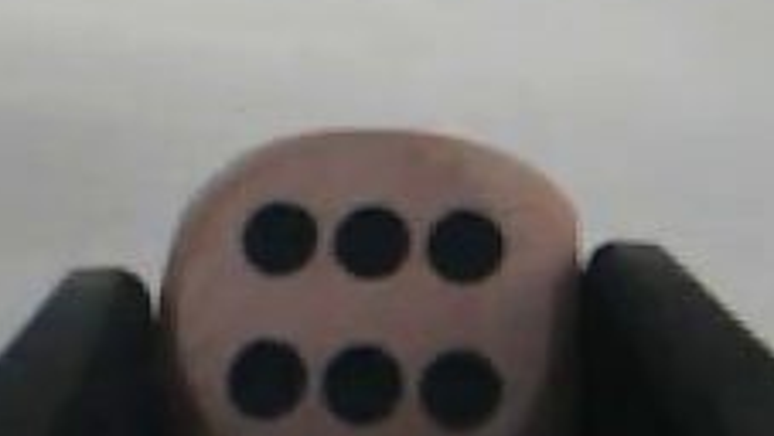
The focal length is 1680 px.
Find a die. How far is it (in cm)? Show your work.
Position in the image: (373, 287)
Edge pixels: (163, 355), (575, 367)
Span in the image = sqrt((575 - 163)^2 + (367 - 355)^2) = 412 px
Real span: about 2.7 cm
Depth = focal length * real span / span in the image = 1680 * 2.7 / 412 = 11.0 cm
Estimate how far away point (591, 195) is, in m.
0.275
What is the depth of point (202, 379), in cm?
10.9
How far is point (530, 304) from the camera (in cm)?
11.0
